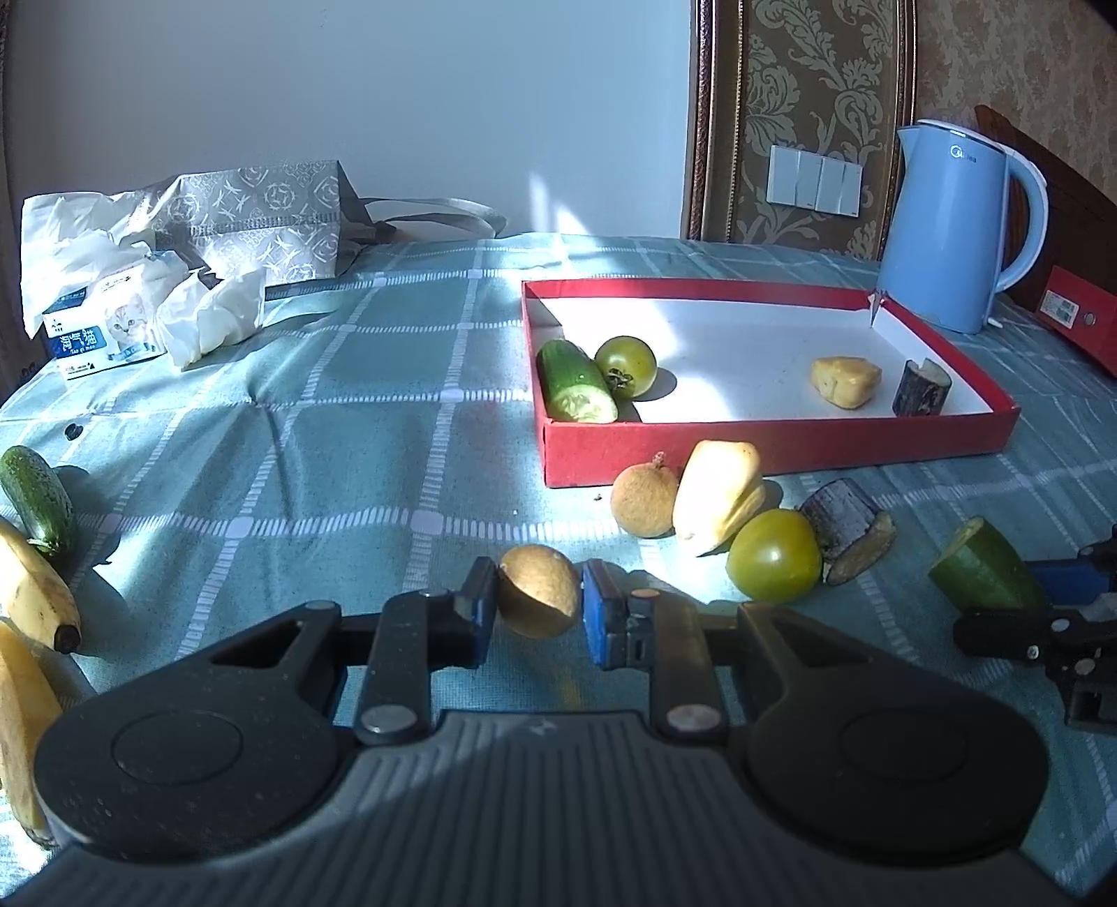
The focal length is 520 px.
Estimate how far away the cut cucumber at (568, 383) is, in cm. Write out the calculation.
True span: about 2.8 cm
Edge pixels: (544, 389), (602, 376)
Span in the image = sqrt((602 - 544)^2 + (389 - 376)^2) = 59 px
Depth = focal length * true span / span in the image = 520 * 2.8 / 59 = 24.7 cm
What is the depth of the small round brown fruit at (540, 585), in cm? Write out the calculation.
True span: about 2.6 cm
Edge pixels: (539, 639), (541, 545)
Span in the image = sqrt((541 - 539)^2 + (639 - 545)^2) = 94 px
Depth = focal length * true span / span in the image = 520 * 2.6 / 94 = 14.4 cm
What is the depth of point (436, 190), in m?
0.698
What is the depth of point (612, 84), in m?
0.607
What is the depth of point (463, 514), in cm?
21.2
